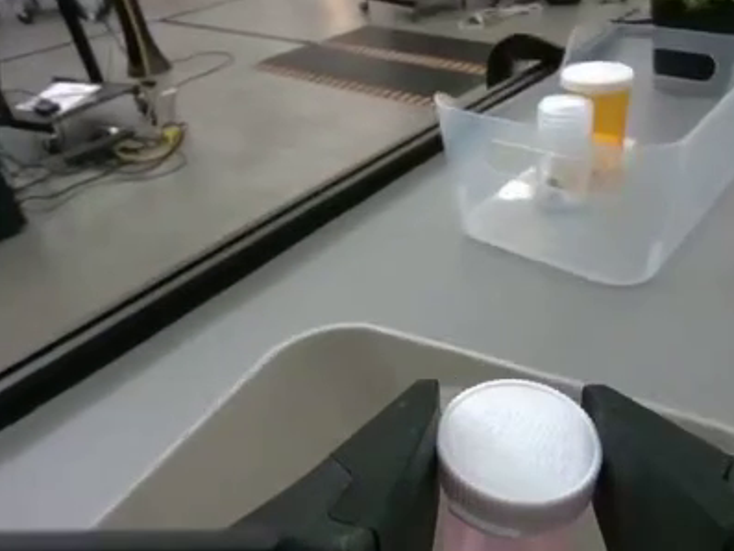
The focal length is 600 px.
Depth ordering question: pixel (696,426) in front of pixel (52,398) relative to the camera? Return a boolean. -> true
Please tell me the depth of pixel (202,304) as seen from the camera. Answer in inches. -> 13.3
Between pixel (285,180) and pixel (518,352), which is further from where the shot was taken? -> pixel (285,180)
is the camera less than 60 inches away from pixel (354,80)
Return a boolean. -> false
